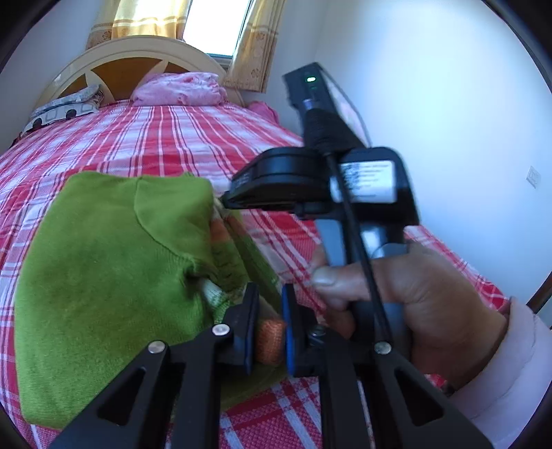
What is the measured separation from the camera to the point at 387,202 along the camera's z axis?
80 millimetres

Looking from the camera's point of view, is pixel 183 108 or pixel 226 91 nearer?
pixel 183 108

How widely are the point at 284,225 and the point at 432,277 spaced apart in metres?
0.21

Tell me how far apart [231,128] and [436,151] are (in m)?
1.14

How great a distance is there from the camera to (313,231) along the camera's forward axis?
28.0cm

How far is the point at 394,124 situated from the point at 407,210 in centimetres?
143.3

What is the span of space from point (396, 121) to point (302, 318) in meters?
1.48

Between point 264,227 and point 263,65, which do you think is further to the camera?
point 263,65

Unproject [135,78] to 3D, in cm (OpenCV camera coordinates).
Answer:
(-91.4, -107.2, 91.0)

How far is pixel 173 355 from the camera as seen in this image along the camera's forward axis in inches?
2.58

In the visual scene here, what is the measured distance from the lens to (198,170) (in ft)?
1.13

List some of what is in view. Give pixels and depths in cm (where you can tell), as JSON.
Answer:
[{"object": "white wall", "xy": [431, 103]}, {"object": "red plaid bed cover", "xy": [155, 138], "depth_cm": 44.1}, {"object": "green knitted garment", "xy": [103, 269]}, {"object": "patterned pillow", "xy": [62, 110]}, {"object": "cream headboard", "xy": [137, 55]}]

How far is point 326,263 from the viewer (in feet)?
0.41

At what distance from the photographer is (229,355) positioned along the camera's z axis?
68mm

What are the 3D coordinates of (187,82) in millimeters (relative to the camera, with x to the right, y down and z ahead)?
(-469, -883, 906)

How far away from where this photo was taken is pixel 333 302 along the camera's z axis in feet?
0.38

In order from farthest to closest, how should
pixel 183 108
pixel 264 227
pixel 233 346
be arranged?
pixel 183 108, pixel 264 227, pixel 233 346

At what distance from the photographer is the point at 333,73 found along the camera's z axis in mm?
1316
